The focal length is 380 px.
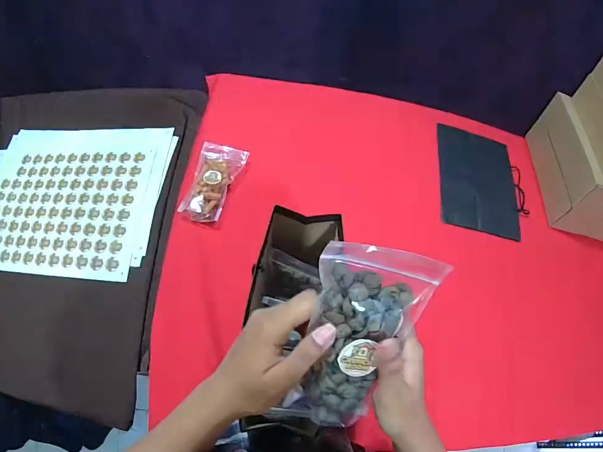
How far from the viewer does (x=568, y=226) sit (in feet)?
2.59

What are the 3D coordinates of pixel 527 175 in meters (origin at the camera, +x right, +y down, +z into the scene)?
(0.598, -0.154, 0.875)

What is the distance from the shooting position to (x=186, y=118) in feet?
2.86

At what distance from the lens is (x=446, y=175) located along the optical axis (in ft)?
2.72

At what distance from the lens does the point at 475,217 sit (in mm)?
794

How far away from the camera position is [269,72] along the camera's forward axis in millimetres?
854

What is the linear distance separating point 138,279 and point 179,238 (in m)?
0.12

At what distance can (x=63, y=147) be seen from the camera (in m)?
0.81

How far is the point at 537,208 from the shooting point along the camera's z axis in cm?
82.6

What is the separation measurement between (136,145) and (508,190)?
911 mm

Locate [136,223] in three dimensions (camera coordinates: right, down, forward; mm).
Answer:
(-348, -14, 749)

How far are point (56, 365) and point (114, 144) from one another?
0.53 meters

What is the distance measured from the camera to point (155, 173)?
2.627 ft

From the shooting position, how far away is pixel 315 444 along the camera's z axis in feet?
1.36

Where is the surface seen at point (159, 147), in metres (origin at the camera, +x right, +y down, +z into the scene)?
(-0.330, -0.192, 0.833)

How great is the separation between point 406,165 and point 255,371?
0.67 metres
